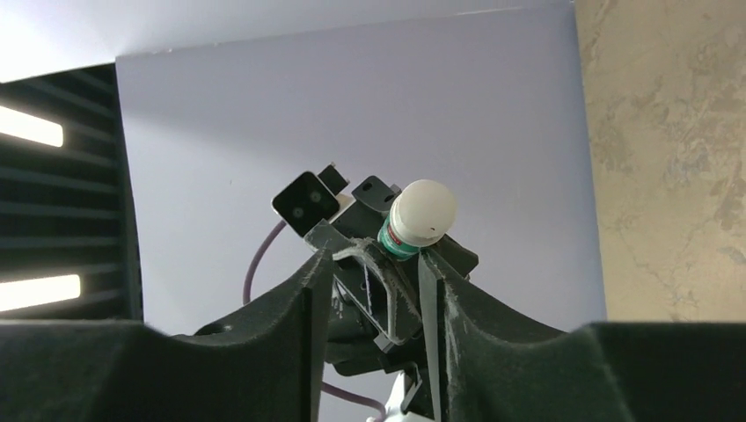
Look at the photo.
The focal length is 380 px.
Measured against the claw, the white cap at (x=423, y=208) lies right.
